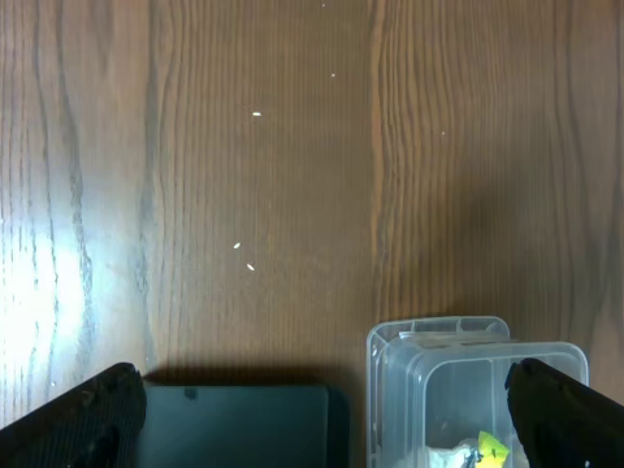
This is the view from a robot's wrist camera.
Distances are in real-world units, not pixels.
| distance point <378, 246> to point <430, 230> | 5 centimetres |
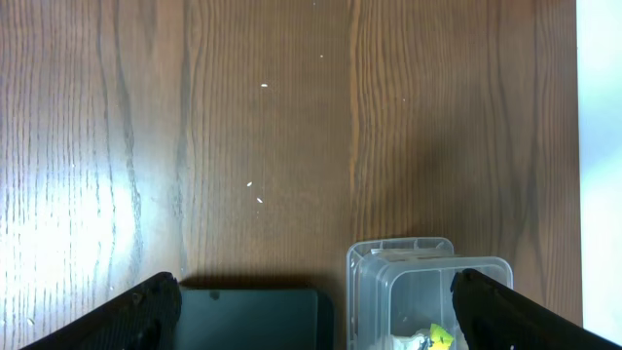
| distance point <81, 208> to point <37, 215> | 4 centimetres |
